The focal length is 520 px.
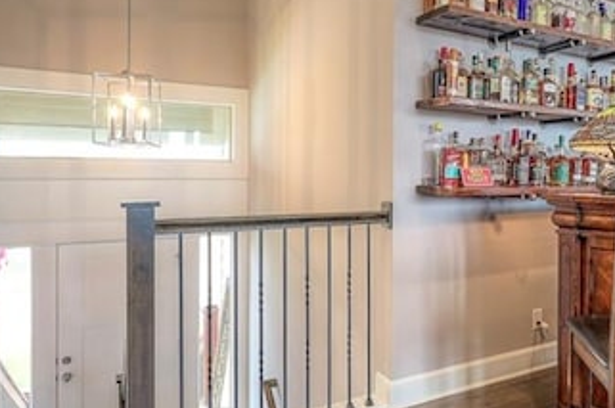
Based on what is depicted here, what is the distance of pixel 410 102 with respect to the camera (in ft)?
8.12

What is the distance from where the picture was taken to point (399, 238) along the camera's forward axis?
2532 mm

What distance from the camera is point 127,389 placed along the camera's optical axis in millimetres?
2173

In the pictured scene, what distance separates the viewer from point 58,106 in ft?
16.8

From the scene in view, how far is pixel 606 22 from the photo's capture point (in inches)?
107

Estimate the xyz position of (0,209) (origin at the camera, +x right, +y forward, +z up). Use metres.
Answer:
(-2.39, 4.95, -0.03)

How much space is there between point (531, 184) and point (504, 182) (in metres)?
0.15

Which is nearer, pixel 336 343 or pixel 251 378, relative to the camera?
pixel 336 343

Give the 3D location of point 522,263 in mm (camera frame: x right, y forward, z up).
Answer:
(1217, 2792, -339)

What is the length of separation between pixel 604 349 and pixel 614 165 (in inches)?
34.2

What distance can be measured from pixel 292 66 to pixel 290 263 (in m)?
1.51

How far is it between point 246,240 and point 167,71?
1.77 m

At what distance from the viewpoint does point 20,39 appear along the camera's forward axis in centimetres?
492

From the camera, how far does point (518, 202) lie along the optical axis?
2.76 metres

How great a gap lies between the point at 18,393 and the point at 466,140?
4.69 metres

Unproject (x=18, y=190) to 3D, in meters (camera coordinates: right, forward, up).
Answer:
(-2.29, 5.00, 0.13)

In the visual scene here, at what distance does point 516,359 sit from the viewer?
275cm

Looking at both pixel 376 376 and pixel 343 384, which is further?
pixel 343 384

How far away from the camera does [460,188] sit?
2386 millimetres

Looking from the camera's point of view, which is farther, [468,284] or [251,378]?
[251,378]

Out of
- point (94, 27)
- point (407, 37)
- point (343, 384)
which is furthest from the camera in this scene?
point (94, 27)

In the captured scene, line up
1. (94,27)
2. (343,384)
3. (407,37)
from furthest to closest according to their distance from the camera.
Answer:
(94,27) > (343,384) > (407,37)

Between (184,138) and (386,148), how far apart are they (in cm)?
326
